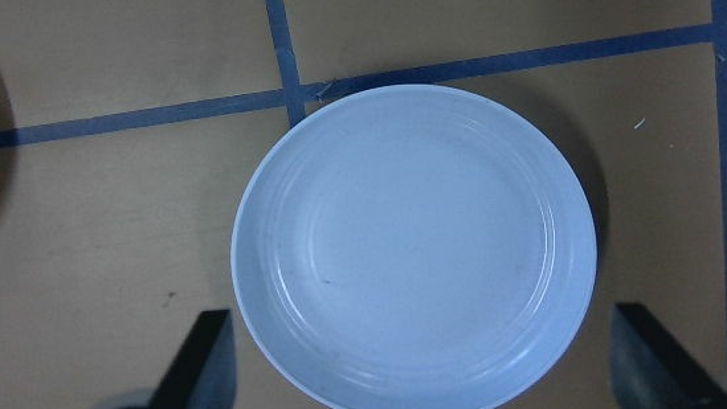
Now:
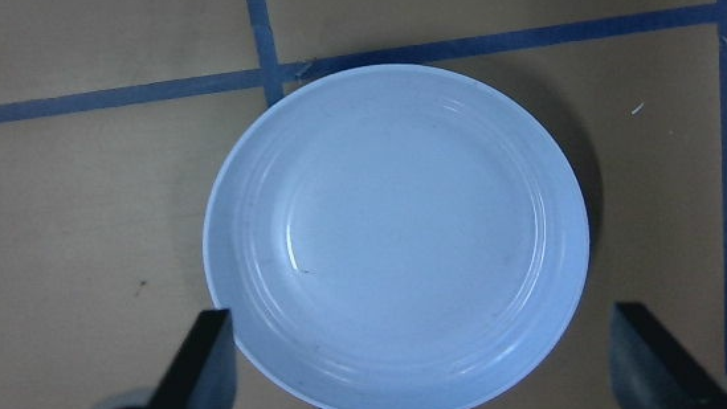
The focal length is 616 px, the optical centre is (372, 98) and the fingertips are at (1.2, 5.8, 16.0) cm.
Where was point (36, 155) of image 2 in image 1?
[70, 173]
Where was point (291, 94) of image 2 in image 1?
[312, 114]
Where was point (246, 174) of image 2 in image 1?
[271, 190]
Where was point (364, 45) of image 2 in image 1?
[382, 66]
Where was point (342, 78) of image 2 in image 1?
[360, 99]
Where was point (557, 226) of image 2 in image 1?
[566, 236]
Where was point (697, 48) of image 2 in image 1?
[695, 65]
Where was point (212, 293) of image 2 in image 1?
[240, 303]
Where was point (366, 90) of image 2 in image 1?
[383, 110]
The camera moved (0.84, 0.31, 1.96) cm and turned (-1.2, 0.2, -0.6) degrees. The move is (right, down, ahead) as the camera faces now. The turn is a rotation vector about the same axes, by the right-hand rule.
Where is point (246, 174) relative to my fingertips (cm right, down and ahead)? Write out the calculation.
Match in image 1: (271, 190)
Lens distortion: small
Without the rotation = (271, 190) rotated by (1.2, -0.2, 0.6) degrees = (268, 176)
Parallax in x = 268 − 246 = 22 px
Pixels from centre = 268 − 372 = -104 px
Depth = (focal length × move right − pixels from centre × move ahead) / parallax = (616 × 0.84 − (-104) × 1.96) / 22 = (517.44 − (-203.84)) / 22 = 721.28 / 22 = 32.8 cm
Right of the camera = (x − centre x) × depth / focal length = (246 − 372) × 32.8 / 616 = -6.7 cm
Down from the camera = (y − centre y) × depth / focal length = (174 − 98) × 32.8 / 616 = 4.0 cm
Offset = (right, down, depth) − fingertips = (-6.7, 4.0, 32.8) − (1.2, 5.8, 16.0) = (-7.9, -1.8, 16.8) cm
If I closed now, would that point be between the fingertips? no
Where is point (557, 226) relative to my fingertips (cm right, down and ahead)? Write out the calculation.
Match in image 1: (566, 236)
Lens distortion: small
Without the rotation = (566, 236) rotated by (1.2, -0.2, 0.6) degrees = (561, 224)
Parallax in x = 561 − 557 = 4 px, too small to triangulate
Estimated depth ≈ 32.8 cm
Right of the camera = (x − centre x) × depth / focal length = (557 − 372) × 32.8 / 616 = 9.9 cm
Down from the camera = (y − centre y) × depth / focal length = (226 − 98) × 32.8 / 616 = 6.8 cm
Offset = (right, down, depth) − fingertips = (9.9, 6.8, 32.8) − (1.2, 5.8, 16.0) = (8.7, 1.0, 16.8) cm
If I closed now, would that point be between the fingertips? no
